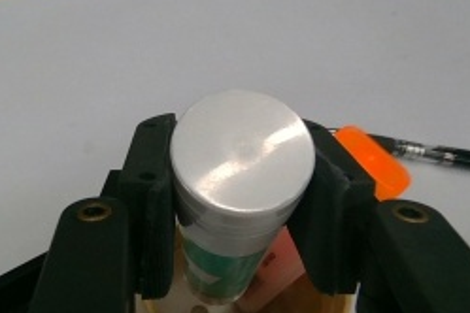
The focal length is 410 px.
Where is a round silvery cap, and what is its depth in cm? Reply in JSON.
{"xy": [242, 146], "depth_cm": 9.0}
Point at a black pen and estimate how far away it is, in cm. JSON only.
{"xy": [453, 157], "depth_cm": 27.7}
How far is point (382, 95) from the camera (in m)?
0.31
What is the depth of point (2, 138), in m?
0.24
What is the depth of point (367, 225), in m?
0.08
